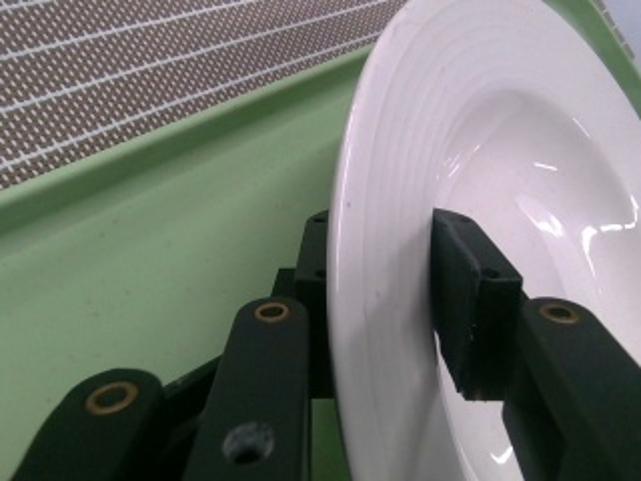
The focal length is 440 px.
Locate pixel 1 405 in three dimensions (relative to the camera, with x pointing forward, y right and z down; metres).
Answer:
(0.091, -0.065, 0.034)

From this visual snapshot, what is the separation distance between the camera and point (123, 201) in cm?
11.2

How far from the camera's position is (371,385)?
7.4cm

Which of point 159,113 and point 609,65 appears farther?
point 609,65

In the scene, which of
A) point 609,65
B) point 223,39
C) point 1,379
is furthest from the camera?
point 609,65

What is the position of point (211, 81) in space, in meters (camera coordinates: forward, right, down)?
(0.137, -0.034, -0.050)

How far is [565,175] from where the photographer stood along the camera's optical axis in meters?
0.168

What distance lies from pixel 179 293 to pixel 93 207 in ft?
0.096

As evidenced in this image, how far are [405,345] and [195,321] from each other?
5.7 centimetres

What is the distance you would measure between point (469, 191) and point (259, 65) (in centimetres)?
8.3

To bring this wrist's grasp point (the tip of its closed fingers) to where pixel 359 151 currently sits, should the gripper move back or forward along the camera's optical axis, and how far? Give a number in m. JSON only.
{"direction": "back", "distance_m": 0.028}

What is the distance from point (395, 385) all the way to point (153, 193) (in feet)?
0.259

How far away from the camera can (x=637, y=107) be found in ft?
0.818

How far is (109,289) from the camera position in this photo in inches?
4.16

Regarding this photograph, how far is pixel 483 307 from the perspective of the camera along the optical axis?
72 millimetres

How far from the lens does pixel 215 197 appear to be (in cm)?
12.3

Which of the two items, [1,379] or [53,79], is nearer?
[1,379]

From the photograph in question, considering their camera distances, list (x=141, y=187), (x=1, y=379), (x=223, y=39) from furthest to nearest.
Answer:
(x=223, y=39)
(x=141, y=187)
(x=1, y=379)

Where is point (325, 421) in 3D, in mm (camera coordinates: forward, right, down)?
(111, 1, 47)

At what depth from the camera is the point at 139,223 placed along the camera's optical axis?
0.370 ft

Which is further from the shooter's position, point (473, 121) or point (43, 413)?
point (473, 121)

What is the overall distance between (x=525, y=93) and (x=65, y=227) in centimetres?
14.0

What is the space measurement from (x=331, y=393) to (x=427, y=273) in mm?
31

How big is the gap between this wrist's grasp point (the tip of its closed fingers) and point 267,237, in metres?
0.035

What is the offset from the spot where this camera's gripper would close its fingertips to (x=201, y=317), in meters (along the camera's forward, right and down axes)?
(0.002, -0.046, 0.018)

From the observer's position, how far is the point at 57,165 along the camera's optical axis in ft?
0.365

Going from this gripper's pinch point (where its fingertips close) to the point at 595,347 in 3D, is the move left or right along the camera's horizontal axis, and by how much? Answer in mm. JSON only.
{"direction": "right", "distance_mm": 25}
